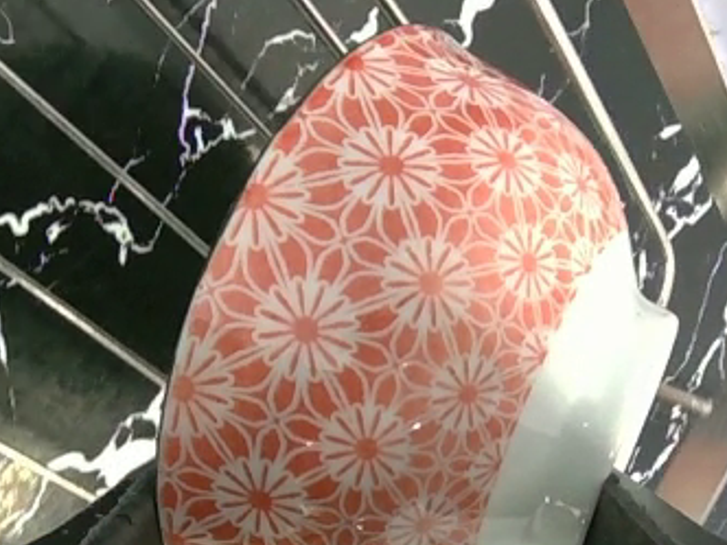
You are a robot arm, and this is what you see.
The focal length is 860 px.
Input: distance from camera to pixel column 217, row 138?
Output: ~22.5cm
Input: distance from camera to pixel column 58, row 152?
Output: ~20.1cm
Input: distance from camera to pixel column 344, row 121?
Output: ~12.2cm
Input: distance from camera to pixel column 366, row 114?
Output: ~12.3cm
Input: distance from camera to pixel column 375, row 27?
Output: ~24.9cm
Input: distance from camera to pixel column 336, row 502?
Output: ~11.6cm
